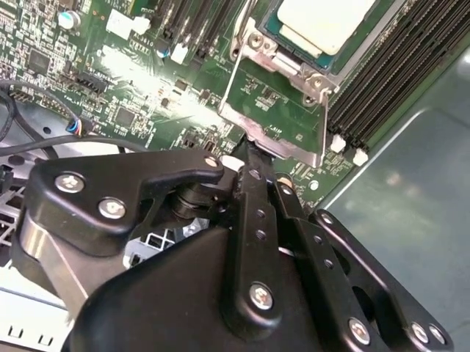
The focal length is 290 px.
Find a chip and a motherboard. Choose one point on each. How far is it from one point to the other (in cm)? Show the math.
Chip: pixel (38, 62), depth: about 17.7 cm
Motherboard: pixel (311, 78), depth: about 17.8 cm
Gap in the image plane: about 16.8 cm
Depth gap = 17.8 - 17.7 = 0.1 cm
Distance = sqrt(gap in the image plane^2 + depth gap^2) = sqrt(16.8^2 + 0.1^2) = 16.8 cm
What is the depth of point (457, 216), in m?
0.141
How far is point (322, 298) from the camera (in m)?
0.073
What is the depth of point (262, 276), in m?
0.068
